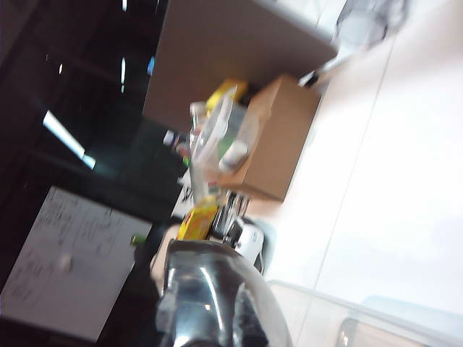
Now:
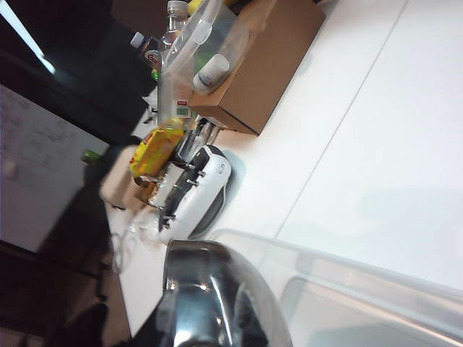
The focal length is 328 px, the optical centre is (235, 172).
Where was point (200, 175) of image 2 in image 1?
[236, 245]
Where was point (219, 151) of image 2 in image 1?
[250, 221]
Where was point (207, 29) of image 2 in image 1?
[224, 125]
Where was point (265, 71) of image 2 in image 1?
[277, 147]
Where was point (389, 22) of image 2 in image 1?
[371, 94]
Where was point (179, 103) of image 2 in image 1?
[209, 183]
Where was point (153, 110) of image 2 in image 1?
[188, 188]
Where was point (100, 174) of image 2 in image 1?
[149, 255]
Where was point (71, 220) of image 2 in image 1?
[124, 304]
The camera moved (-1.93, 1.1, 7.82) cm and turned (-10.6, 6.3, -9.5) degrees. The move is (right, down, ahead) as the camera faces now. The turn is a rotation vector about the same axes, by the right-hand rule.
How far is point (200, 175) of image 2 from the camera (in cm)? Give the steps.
Same point in image 1: (236, 245)
Lens distortion: small
With the camera's turn undone = (236, 245) rotated by (10.6, -6.3, 9.5) degrees = (193, 180)
Disparity in x = 193 − 200 = -7 px, too small to triangulate
Estimated depth ≈ 51.3 cm
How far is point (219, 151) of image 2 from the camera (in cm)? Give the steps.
Same point in image 1: (250, 221)
Lens distortion: small
With the camera's turn undone = (250, 221) rotated by (10.6, -6.3, 9.5) degrees = (211, 159)
Disparity in x = 211 − 219 = -8 px, too small to triangulate
Estimated depth ≈ 58.0 cm
